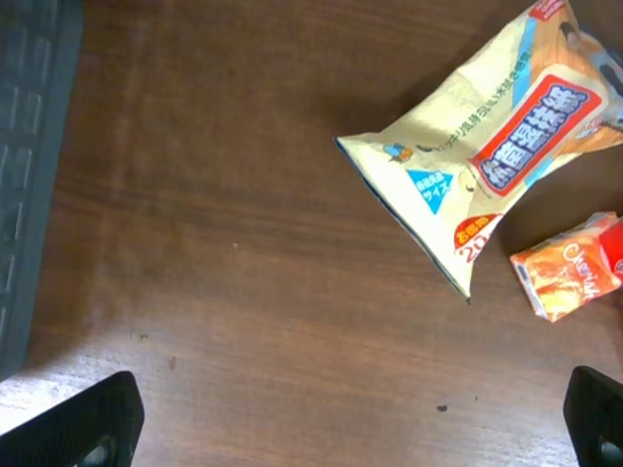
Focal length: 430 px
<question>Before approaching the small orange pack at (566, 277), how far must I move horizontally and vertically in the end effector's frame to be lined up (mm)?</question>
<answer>Aligning the claw with the small orange pack at (566, 277) in the gripper's frame takes 146 millimeters to the right and 82 millimeters down.</answer>
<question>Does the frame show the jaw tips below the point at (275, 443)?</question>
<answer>No.</answer>
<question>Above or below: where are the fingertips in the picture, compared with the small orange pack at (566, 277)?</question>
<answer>In the picture, the fingertips are below the small orange pack at (566, 277).</answer>
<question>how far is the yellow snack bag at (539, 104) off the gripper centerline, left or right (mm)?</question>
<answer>For the yellow snack bag at (539, 104): 120 millimeters to the right.</answer>
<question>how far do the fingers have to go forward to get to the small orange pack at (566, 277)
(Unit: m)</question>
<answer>0.187 meters or so.</answer>
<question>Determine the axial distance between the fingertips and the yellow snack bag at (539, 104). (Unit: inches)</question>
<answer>It's 8.7 inches.</answer>
